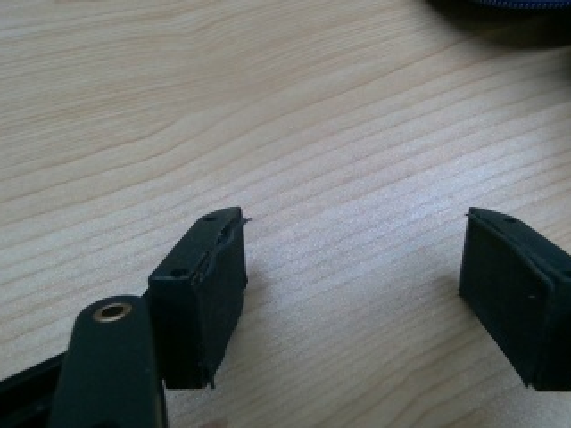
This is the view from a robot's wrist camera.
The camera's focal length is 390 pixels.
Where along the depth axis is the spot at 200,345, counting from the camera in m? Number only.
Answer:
0.071
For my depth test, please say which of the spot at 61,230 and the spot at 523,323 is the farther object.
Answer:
spot at 61,230
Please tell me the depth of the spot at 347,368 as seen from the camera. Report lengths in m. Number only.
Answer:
0.096
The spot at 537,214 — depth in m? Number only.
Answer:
0.113
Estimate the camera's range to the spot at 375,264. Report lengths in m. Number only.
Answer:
0.109
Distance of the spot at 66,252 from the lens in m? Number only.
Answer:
0.118
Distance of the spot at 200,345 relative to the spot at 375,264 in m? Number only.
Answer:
0.057
